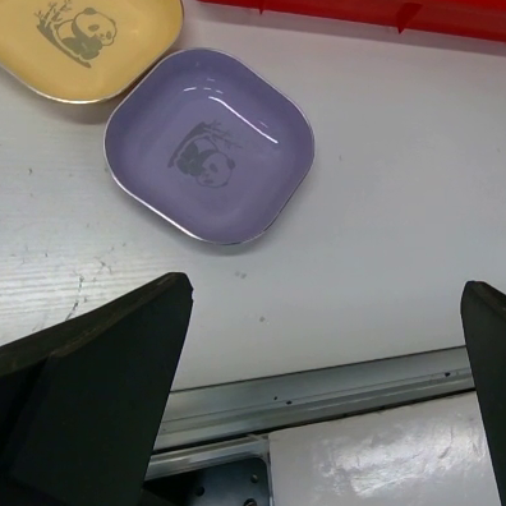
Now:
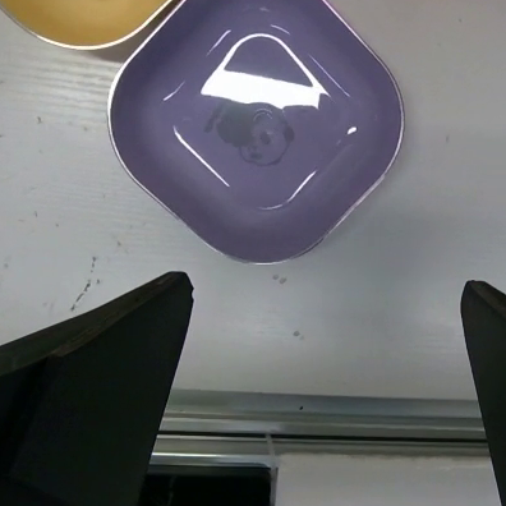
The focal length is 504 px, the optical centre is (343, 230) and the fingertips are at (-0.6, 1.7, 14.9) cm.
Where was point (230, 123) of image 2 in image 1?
[186, 160]
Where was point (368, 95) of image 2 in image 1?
[285, 129]
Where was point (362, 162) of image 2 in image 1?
[288, 173]
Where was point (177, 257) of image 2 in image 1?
[155, 269]
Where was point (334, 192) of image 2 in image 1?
[272, 196]
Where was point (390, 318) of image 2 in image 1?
[333, 296]
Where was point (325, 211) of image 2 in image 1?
[266, 210]
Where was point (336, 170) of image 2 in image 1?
[270, 182]
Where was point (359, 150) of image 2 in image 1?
[284, 166]
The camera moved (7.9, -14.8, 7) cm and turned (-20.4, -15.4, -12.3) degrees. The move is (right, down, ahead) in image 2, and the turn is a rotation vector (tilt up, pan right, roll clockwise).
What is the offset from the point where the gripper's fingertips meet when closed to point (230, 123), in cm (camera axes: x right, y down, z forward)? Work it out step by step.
In image 1: (186, 160)
Lens distortion: small
With the camera's turn undone = (186, 160) rotated by (20.4, 15.4, 12.3) degrees = (356, -55)
Parallax in y = -55 - 123 = -178 px
Pixels from centre = -55 - 230 = -285 px
Depth = (focal length × move down - pixels from centre × move ahead) / parallax = (504 × (-14.8) - (-285) × 7) / (-178) = (-7459.2 - (-1995)) / (-178) = -5464.2 / (-178) = 30.7 cm
Right of the camera = (x - centre x) × depth / focal length = (230 - 343) × 30.7 / 504 = -6.9 cm
Down from the camera = (y - centre y) × depth / focal length = (123 - 230) × 30.7 / 504 = -6.5 cm
Offset = (right, down, depth) - fingertips = (-6.9, -6.5, 30.7) - (-0.6, 1.7, 14.9) = (-6.3, -8.2, 15.8) cm
Is that point where the fingertips would close? no
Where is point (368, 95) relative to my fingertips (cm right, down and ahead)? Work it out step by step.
In image 1: (285, 129)
Lens distortion: small
With the camera's turn undone = (285, 129) rotated by (20.4, 15.4, 12.3) degrees = (472, -80)
Parallax in y = -80 - 95 = -175 px
Pixels from centre = -80 - 230 = -310 px
Depth = (focal length × move down - pixels from centre × move ahead) / parallax = (504 × (-14.8) - (-310) × 7) / (-175) = (-7459.2 - (-2170)) / (-175) = -5289.2 / (-175) = 30.2 cm
Right of the camera = (x - centre x) × depth / focal length = (368 - 343) × 30.2 / 504 = 1.5 cm
Down from the camera = (y - centre y) × depth / focal length = (95 - 230) × 30.2 / 504 = -8.1 cm
Offset = (right, down, depth) - fingertips = (1.5, -8.1, 30.2) - (-0.6, 1.7, 14.9) = (2.1, -9.8, 15.3) cm
Is that point where the fingertips would close? no
